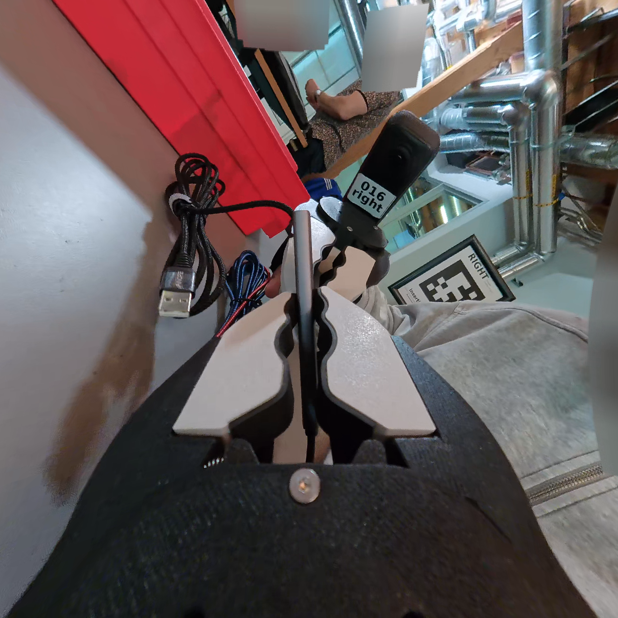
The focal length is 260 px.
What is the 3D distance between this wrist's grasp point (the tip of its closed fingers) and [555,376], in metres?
0.312

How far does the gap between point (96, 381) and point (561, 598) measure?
14.6 centimetres

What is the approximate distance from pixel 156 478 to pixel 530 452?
1.030ft

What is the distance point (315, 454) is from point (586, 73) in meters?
3.904

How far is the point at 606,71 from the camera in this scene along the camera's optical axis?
2.249 m

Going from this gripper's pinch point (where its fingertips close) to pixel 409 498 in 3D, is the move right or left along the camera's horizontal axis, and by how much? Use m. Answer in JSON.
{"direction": "right", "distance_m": 0.020}

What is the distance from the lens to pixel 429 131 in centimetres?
19.2

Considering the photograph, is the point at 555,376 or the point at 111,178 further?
the point at 555,376

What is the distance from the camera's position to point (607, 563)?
0.172 metres

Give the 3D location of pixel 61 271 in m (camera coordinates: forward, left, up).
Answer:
(0.119, 0.113, 0.017)

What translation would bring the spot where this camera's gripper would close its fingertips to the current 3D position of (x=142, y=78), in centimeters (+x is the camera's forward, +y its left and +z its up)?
(10.5, 15.8, 21.2)

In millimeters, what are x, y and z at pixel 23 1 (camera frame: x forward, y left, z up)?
(185, 204, 219)

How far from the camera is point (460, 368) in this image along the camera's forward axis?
32.3 cm

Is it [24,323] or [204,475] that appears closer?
[204,475]

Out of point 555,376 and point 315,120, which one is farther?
point 315,120

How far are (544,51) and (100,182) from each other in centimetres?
304.9

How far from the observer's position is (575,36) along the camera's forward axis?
80.36 inches

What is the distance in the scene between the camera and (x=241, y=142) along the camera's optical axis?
28.5 cm

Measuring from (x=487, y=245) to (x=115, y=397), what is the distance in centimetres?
370.3

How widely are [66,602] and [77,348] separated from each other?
9.8 cm

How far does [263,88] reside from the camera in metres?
1.342

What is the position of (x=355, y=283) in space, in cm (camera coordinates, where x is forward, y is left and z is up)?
(18.1, -3.2, 1.8)

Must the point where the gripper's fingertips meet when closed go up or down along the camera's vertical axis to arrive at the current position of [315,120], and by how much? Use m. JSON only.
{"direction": "up", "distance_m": 1.209}

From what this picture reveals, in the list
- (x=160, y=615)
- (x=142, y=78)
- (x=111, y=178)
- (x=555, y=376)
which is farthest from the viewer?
(x=555, y=376)

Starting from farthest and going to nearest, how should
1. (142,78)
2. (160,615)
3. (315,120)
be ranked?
(315,120)
(142,78)
(160,615)

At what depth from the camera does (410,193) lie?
4.804 metres

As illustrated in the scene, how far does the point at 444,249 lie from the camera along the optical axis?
9.898 ft
